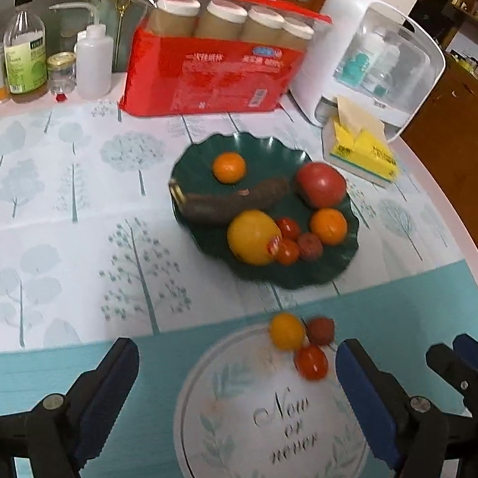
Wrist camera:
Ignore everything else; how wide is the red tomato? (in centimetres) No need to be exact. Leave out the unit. 3
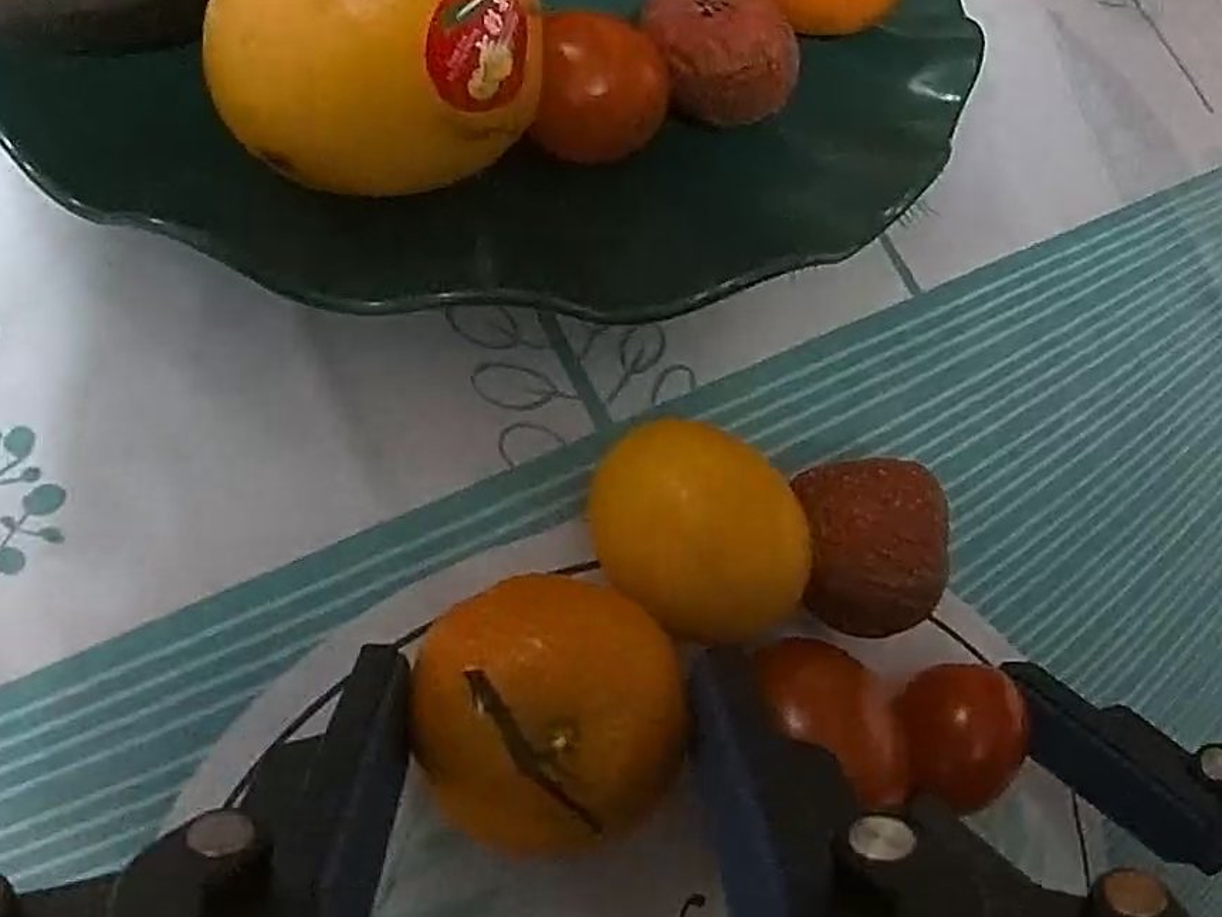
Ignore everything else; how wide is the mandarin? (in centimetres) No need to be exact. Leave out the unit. 4
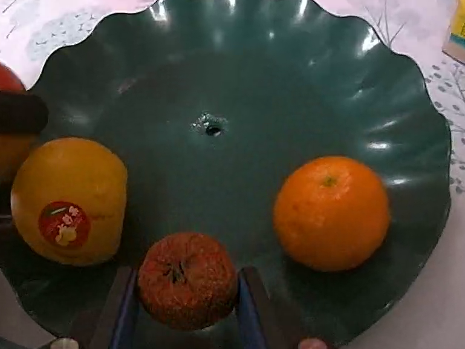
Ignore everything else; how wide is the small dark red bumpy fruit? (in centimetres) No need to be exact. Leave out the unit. 3
